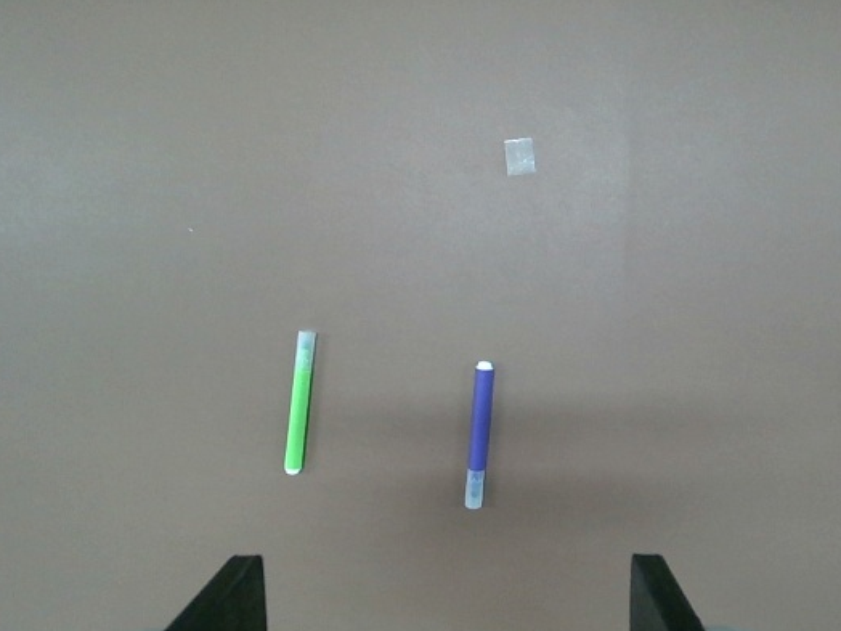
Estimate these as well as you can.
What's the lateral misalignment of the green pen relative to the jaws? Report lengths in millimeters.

It comes to 161 mm to the left.

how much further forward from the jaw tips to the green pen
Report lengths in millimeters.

Something like 392 mm.

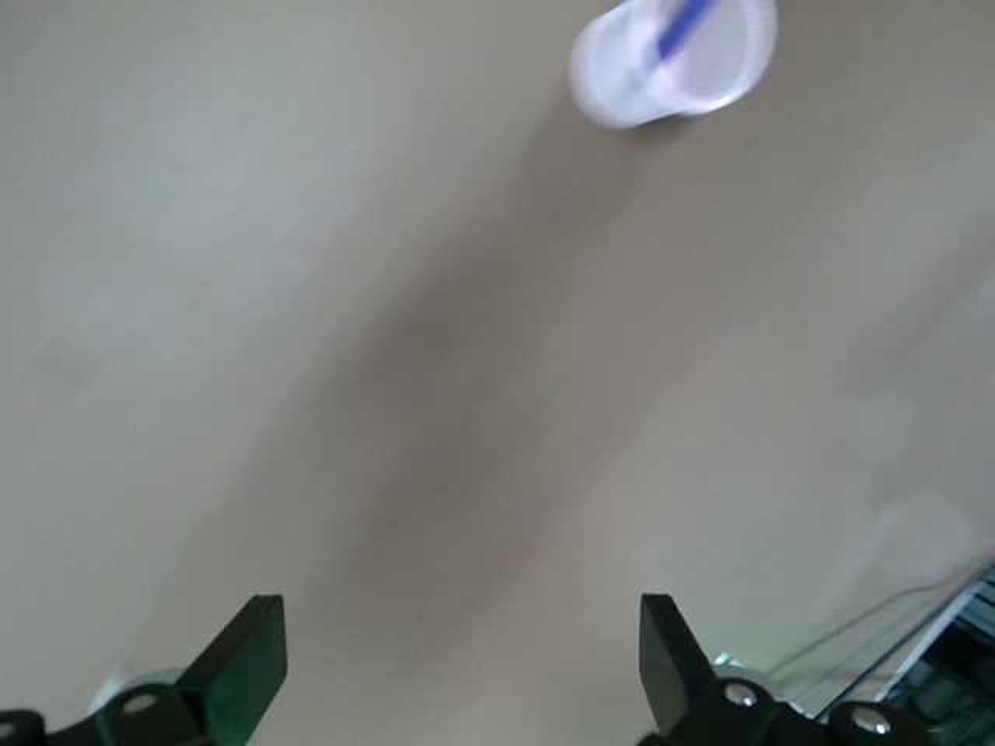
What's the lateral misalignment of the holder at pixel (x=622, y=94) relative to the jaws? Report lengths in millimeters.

It comes to 93 mm to the right.

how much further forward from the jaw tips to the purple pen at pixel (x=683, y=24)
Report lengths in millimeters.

Something like 229 mm.

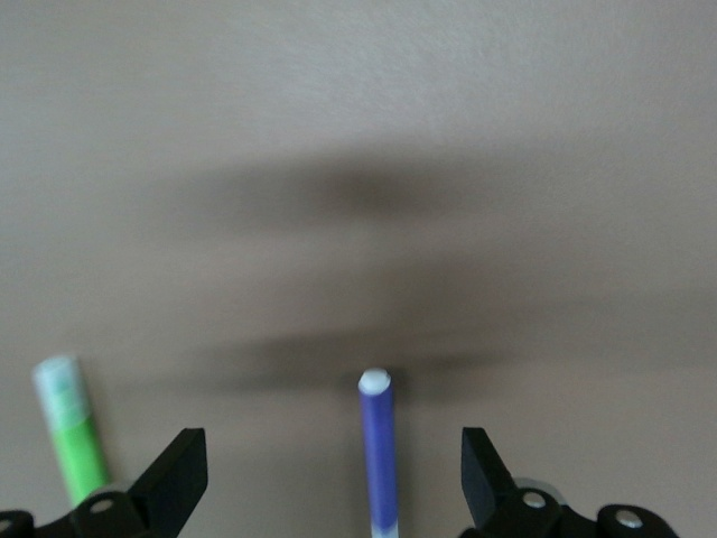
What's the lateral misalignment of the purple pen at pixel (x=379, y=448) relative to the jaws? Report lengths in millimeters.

It comes to 19 mm to the right.

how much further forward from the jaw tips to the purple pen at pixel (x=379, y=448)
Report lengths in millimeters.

Something like 47 mm.

